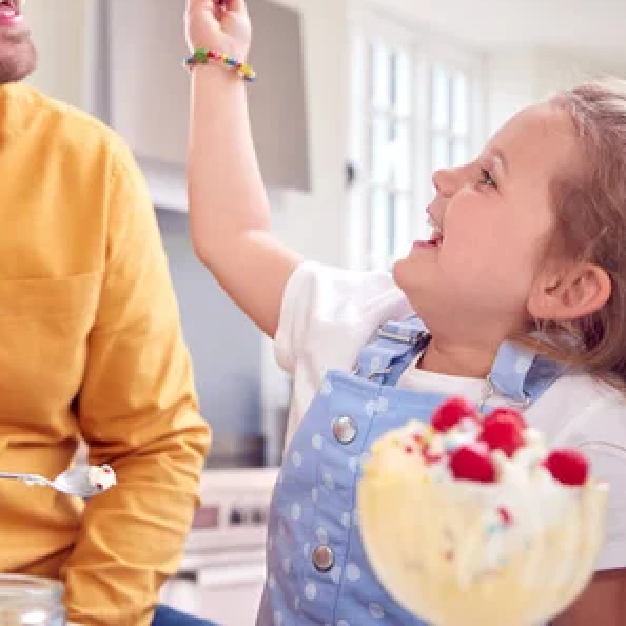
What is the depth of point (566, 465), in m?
0.595
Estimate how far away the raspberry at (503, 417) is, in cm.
62.4
